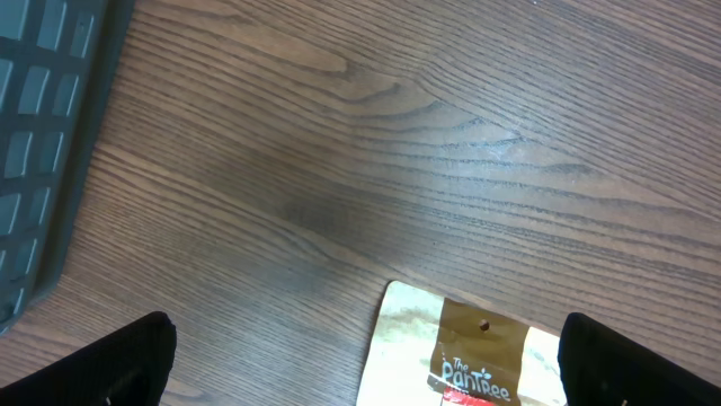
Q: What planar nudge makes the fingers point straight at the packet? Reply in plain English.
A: Move 0.069 metres right and 0.142 metres down to align with the packet.
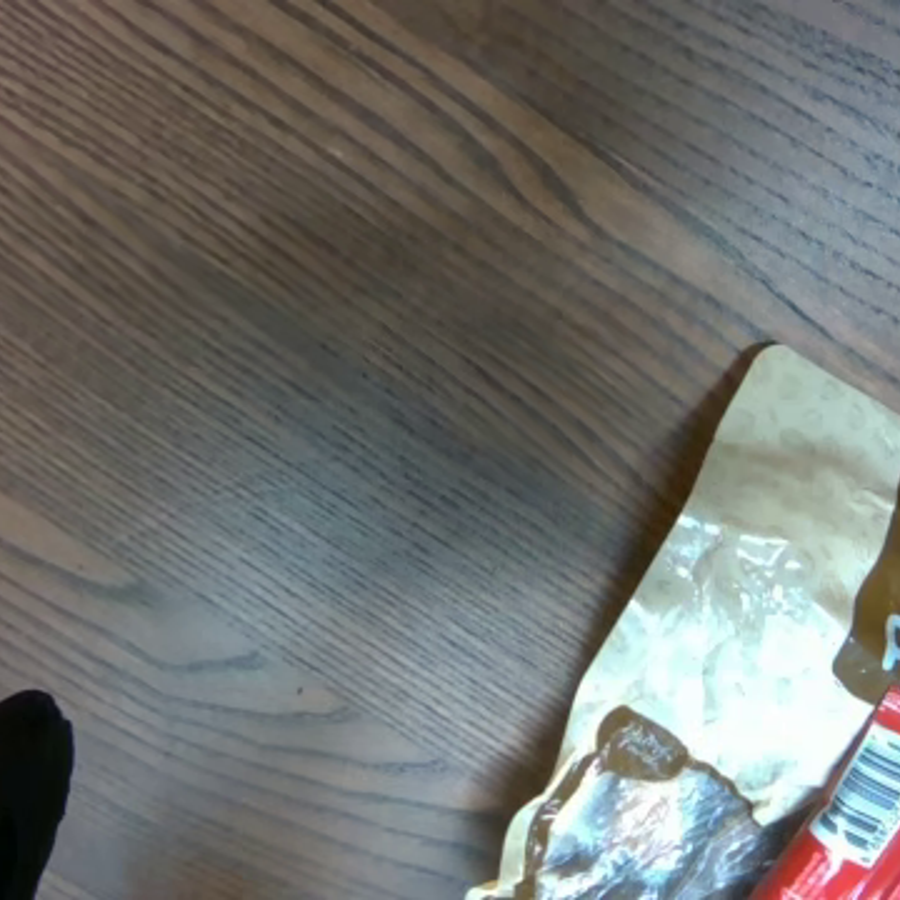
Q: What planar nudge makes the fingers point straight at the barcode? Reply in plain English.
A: Move 0.086 metres right and 0.088 metres down to align with the barcode.
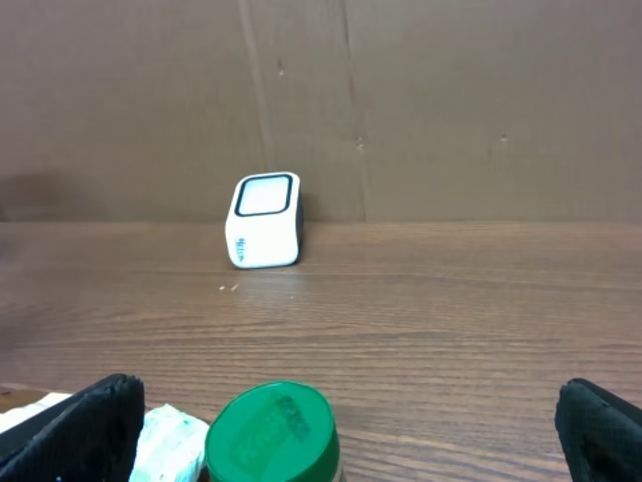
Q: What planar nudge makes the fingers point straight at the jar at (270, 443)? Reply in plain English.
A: Move 0.040 metres left and 0.108 metres down to align with the jar at (270, 443).
